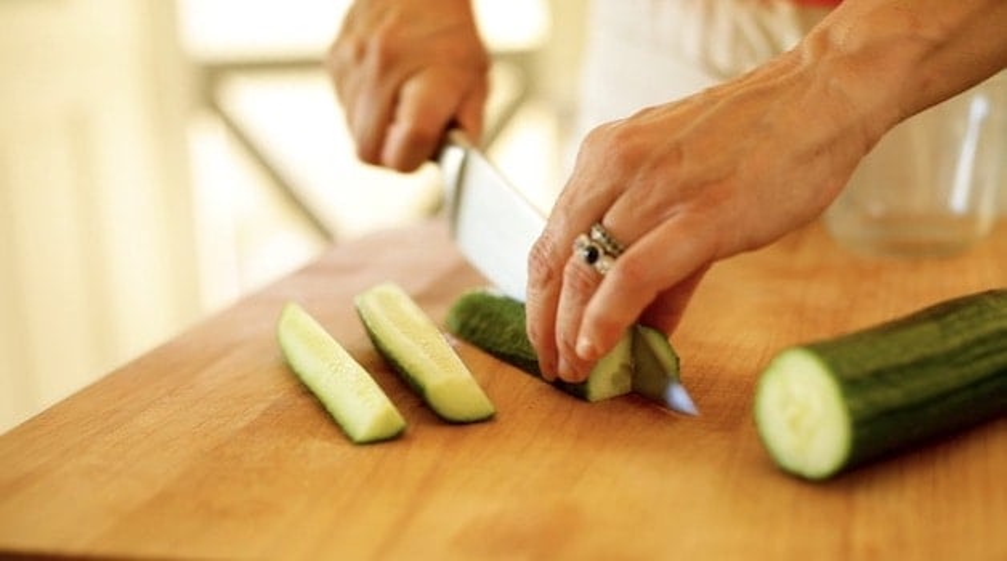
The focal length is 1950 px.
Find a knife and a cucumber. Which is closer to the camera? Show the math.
Knife: at (512, 239), depth ≈ 90.6 cm
Cucumber: at (606, 375), depth ≈ 81.5 cm
Comparison: 81.5 < 90.6
Closer to the camera: cucumber
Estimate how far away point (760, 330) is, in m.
0.917
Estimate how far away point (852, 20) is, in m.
0.790
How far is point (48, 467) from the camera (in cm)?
75.7
